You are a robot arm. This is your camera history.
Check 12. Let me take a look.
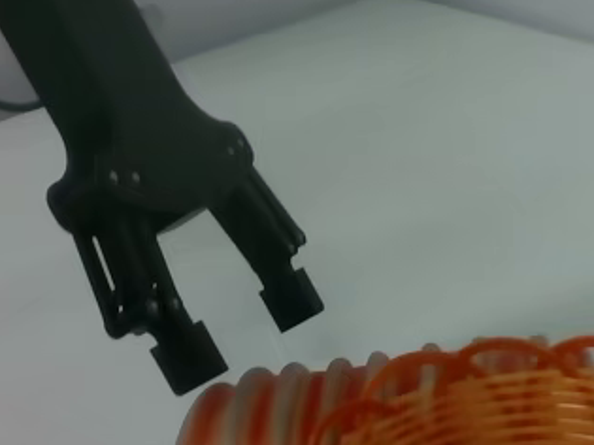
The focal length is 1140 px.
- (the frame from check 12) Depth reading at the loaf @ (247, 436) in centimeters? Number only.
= 36.5
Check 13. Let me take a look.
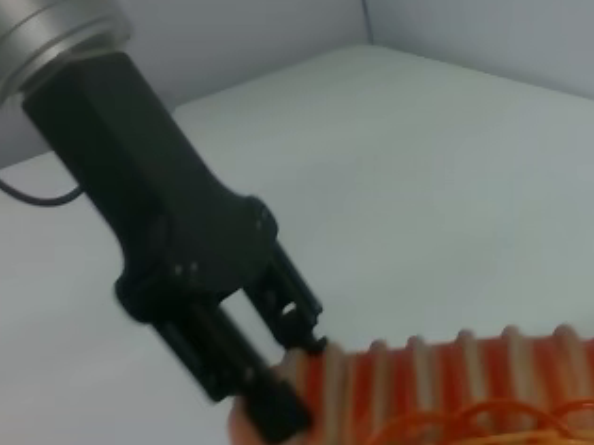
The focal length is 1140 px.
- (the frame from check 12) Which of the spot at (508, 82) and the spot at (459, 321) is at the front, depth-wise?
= spot at (459, 321)
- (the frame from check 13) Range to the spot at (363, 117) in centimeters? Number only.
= 82.5
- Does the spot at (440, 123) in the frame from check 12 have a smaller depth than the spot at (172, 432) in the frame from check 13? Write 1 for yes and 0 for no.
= 0
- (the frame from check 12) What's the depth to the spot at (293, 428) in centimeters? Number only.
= 36.2
